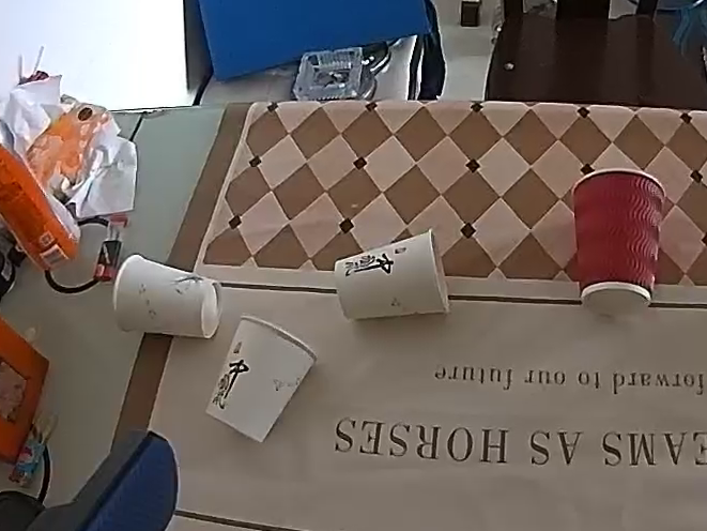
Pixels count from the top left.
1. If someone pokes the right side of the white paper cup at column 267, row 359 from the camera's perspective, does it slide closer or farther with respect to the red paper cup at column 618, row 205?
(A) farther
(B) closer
(A)
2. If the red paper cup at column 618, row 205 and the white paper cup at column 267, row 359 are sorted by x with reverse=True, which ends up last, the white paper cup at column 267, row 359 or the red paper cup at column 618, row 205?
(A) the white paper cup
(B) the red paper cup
(A)
